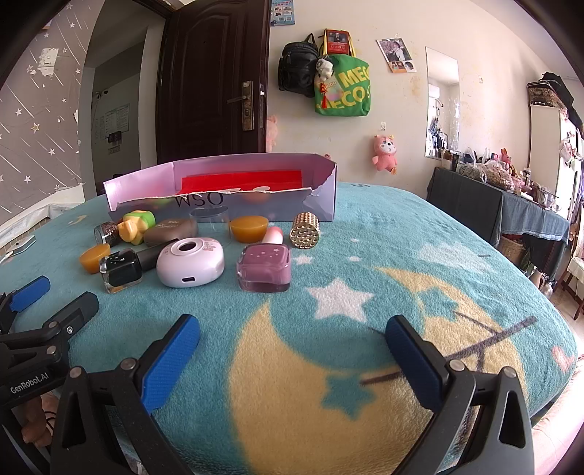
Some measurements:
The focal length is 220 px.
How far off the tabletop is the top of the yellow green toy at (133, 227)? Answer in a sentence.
Its top is 32 mm up.
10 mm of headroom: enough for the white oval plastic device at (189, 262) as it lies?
no
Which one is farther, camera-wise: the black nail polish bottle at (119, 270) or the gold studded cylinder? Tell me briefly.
Looks like the gold studded cylinder.
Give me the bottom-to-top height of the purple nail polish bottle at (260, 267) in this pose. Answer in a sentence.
Its top is 19 mm up.
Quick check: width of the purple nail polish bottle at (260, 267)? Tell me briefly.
Somewhere near 34 mm.
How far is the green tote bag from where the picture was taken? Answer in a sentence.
The camera is 933 mm from the green tote bag.
